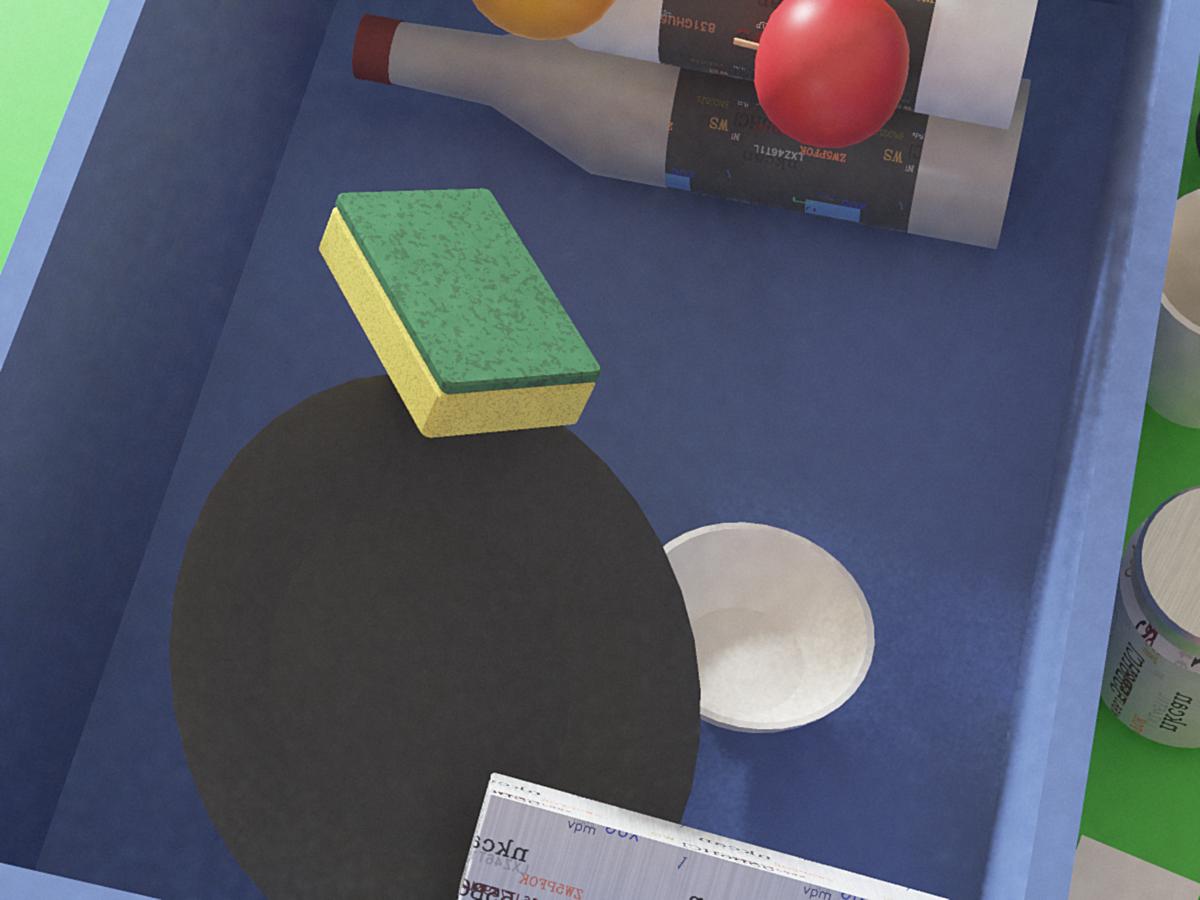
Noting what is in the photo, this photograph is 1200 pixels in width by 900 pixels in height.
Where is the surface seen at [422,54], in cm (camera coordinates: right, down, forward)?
(-8.0, -17.9, 111.4)

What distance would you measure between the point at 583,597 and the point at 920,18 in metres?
0.274

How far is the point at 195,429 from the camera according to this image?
1.088 meters

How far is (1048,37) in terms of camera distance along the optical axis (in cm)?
117.2

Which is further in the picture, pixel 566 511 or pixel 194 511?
pixel 194 511

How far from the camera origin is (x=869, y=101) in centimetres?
95.9

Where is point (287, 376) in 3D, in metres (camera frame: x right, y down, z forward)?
(-0.139, -0.033, 1.099)

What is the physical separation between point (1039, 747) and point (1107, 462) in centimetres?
9.8

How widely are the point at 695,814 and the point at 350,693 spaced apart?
0.184 m

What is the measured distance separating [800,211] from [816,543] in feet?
0.506

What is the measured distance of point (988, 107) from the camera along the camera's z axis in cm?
101.8

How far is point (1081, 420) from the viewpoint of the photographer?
37.17 inches

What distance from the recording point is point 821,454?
1075 millimetres

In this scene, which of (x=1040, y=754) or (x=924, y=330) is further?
(x=924, y=330)

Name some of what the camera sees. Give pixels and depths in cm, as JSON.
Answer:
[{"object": "bottle", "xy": [708, 131], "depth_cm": 107.6}, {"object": "sponge", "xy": [458, 311], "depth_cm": 89.7}]

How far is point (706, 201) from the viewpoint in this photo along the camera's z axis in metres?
1.135

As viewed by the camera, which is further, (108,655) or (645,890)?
(108,655)

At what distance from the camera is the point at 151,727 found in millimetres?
1025
